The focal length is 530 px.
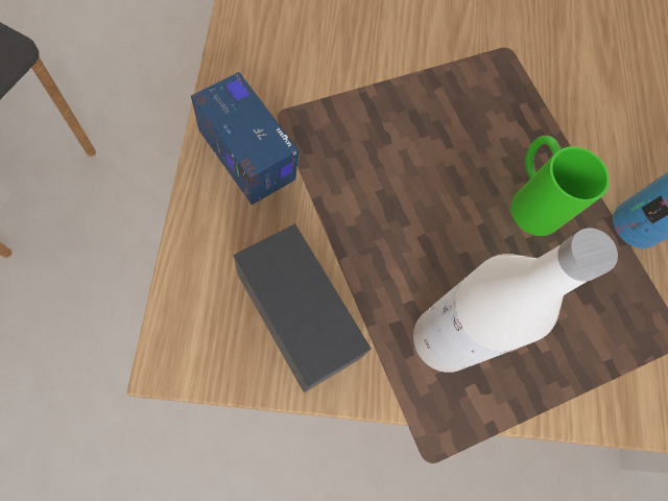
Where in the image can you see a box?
(300, 307)

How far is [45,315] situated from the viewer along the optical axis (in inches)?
57.41

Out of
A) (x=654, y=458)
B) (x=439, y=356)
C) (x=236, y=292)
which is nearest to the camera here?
(x=439, y=356)

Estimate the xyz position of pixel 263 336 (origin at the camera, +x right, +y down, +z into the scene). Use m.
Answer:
(-0.078, 0.095, 0.590)

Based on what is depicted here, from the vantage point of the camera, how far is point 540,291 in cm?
37.6

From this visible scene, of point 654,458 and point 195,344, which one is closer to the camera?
point 195,344

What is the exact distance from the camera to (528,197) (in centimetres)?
63.2

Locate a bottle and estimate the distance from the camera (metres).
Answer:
(508, 302), 0.401 metres

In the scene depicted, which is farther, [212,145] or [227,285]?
[212,145]

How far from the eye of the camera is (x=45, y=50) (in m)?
1.738

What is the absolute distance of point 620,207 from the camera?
0.677m

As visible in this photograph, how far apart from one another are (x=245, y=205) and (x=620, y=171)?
0.499 meters

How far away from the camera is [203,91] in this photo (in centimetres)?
60.3

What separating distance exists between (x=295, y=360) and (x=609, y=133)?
542 mm

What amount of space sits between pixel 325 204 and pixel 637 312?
40.2cm

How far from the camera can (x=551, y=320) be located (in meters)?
0.412

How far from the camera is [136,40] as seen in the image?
179.0 cm

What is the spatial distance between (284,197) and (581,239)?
0.387m

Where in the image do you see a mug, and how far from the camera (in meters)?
(547, 198), 0.600 meters

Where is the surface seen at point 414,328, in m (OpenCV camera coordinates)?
(0.092, 0.089, 0.609)
